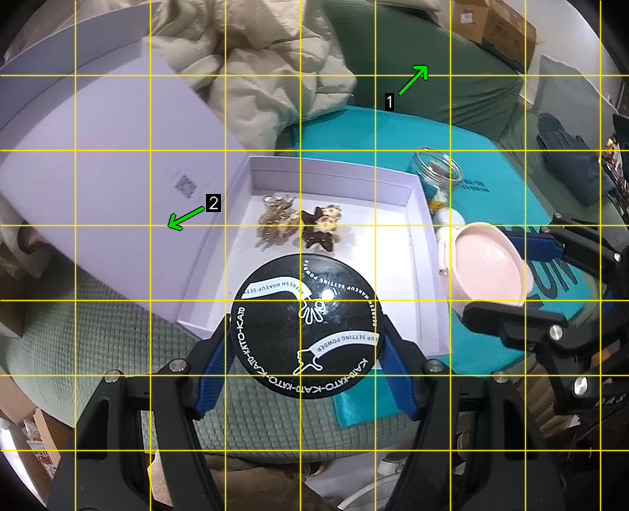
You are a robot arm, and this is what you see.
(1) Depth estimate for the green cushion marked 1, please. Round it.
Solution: 0.47 meters.
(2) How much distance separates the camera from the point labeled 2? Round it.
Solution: 0.17 meters.
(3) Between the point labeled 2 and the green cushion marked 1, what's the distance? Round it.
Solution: 0.72 meters.
